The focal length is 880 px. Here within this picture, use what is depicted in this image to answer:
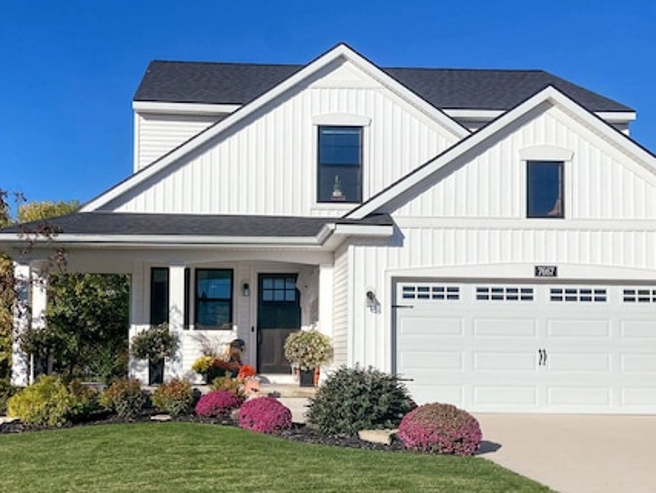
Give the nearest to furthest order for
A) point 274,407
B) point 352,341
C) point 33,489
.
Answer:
1. point 33,489
2. point 274,407
3. point 352,341

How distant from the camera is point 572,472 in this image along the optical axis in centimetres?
993

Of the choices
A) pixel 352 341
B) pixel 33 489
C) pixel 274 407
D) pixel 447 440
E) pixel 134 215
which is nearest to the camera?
pixel 33 489

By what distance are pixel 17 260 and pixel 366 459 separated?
9822 millimetres

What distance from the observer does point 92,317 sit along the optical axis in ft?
72.6

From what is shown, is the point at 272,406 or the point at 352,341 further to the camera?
the point at 352,341

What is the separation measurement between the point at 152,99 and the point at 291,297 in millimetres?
6000

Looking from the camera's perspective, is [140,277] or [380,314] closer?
[380,314]

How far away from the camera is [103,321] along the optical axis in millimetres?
22475

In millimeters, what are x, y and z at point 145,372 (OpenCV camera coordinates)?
(-3710, 2561, 18138)

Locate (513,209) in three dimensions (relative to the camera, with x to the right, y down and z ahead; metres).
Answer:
(3.48, -0.69, 16.36)

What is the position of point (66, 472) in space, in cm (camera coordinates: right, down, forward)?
(-286, 248, 984)

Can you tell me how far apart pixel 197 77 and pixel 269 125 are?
14.4ft

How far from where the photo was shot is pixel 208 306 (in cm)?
1995

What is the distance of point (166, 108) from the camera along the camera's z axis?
2159cm

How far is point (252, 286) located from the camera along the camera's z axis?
65.7 ft

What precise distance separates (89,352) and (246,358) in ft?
12.9

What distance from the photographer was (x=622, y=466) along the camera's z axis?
409 inches

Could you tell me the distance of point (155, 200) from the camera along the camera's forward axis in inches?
765

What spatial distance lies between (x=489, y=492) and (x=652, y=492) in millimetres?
1767

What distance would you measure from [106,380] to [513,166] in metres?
10.3

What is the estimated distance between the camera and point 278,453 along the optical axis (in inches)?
416
